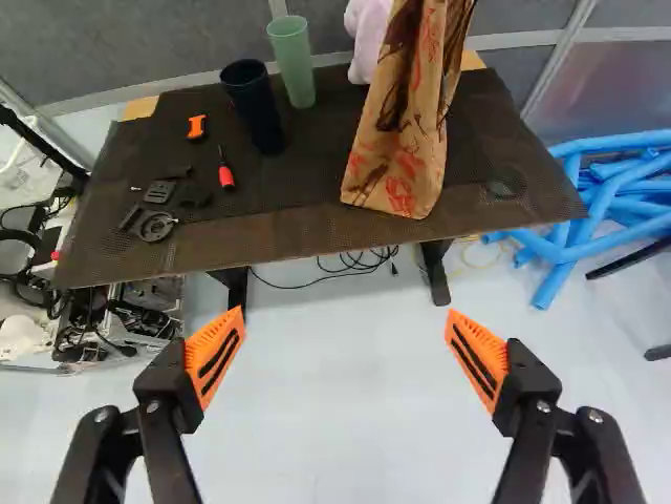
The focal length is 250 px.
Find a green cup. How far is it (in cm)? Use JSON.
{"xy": [287, 32], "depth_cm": 56.8}
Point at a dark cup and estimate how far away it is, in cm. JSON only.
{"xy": [238, 74], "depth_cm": 50.0}
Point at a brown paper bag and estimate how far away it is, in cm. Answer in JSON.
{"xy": [394, 172], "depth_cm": 45.2}
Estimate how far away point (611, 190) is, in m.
1.032
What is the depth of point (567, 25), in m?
0.799
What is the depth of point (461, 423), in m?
0.888
